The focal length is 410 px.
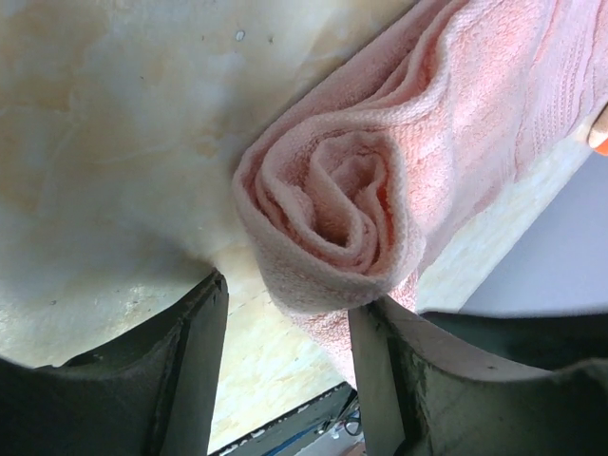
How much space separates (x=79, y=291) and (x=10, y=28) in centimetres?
6.7

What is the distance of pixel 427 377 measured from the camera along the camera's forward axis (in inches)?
2.61

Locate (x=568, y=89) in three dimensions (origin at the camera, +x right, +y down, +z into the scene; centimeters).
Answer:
(14.7, -7.7, 23.2)

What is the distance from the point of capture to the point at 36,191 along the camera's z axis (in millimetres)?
83

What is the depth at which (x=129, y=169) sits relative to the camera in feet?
0.313

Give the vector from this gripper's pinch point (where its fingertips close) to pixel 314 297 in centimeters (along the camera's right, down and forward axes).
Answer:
(1.0, 0.2, -2.6)

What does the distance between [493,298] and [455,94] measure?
72.5cm

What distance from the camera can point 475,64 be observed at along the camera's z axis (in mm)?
151

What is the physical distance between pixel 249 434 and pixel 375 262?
25.5 cm

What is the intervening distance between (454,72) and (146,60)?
0.106 metres

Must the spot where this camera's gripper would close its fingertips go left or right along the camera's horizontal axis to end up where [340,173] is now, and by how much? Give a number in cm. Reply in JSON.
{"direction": "right", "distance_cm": 1.8}

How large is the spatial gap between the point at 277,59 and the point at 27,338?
0.099 metres

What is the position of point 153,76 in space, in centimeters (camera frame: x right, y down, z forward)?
(-3.2, -3.2, 8.5)

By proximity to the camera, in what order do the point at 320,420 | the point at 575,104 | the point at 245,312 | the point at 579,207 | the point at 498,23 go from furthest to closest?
the point at 579,207, the point at 320,420, the point at 575,104, the point at 245,312, the point at 498,23

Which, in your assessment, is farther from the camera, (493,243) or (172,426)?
(493,243)

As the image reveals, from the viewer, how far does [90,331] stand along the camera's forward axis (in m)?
0.121

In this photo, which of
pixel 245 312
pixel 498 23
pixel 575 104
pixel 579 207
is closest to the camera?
pixel 498 23

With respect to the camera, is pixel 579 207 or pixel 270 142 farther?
pixel 579 207

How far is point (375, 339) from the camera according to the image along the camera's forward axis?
0.330 ft

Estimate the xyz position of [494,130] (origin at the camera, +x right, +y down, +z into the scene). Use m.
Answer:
(0.094, -0.048, 0.206)

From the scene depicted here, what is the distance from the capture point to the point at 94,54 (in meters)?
0.075

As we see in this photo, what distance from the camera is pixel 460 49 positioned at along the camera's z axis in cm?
13.8

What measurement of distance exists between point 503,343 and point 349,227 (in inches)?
6.09

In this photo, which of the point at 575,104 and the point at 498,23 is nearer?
the point at 498,23

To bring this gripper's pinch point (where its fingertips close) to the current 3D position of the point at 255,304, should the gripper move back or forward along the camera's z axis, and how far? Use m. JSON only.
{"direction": "forward", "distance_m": 0.034}

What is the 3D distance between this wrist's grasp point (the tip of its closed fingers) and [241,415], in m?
0.166

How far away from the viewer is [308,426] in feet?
1.443
